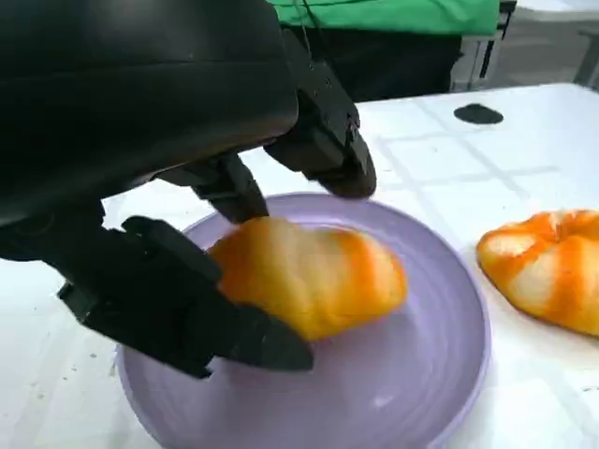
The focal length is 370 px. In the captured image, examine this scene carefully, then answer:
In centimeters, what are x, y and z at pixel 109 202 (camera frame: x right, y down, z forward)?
(-17.9, -2.2, 33.5)

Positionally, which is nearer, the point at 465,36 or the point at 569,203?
the point at 569,203

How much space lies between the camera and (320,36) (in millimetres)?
592

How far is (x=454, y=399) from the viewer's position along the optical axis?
16.4cm

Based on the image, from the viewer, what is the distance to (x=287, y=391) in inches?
7.30

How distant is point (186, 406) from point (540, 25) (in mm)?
852

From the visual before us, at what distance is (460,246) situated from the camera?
0.886 feet

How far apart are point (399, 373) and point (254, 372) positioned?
7.6 centimetres

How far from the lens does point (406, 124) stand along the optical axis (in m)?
0.440

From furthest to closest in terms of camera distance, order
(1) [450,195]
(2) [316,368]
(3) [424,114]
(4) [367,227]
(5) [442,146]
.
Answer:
(3) [424,114]
(5) [442,146]
(1) [450,195]
(4) [367,227]
(2) [316,368]

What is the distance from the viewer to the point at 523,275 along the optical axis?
21.3cm

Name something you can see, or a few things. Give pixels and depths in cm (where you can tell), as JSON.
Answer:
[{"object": "orange-striped bread roll", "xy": [309, 276]}, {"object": "purple plate", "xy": [421, 374], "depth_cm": 18.9}]

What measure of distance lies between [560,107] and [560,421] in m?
0.433

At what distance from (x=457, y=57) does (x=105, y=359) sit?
0.696m

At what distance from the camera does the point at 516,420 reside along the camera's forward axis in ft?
0.565

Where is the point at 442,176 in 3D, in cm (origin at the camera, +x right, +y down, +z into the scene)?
(13.0, -4.7, 34.7)

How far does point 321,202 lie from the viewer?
11.13 inches

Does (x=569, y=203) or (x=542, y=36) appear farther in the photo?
(x=542, y=36)
